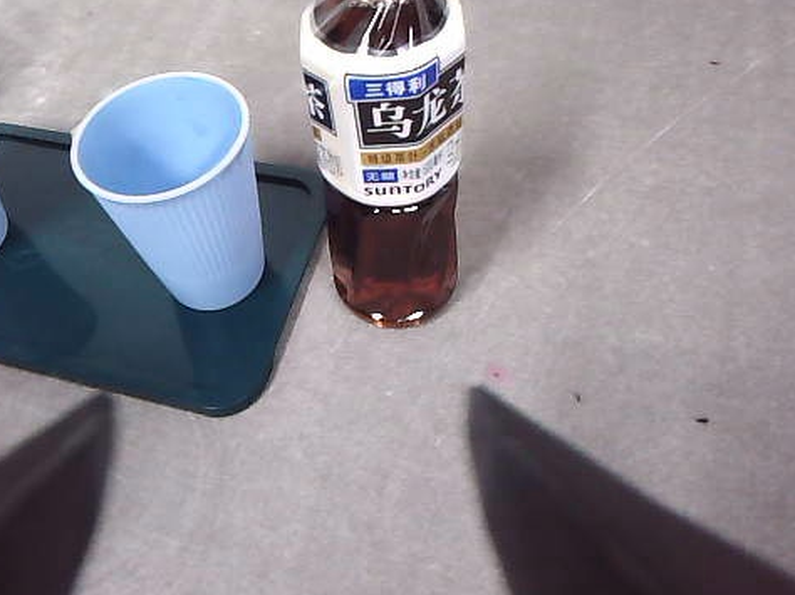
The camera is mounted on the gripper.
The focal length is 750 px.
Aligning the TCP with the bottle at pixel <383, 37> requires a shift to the right.
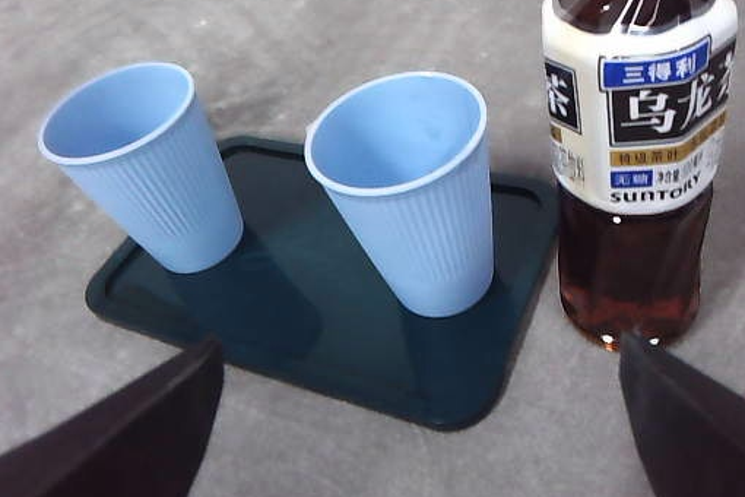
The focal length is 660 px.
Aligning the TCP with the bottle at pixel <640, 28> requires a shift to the right.
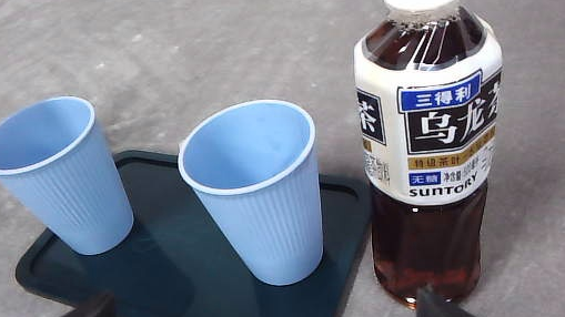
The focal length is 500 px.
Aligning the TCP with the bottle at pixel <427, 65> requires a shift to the right.
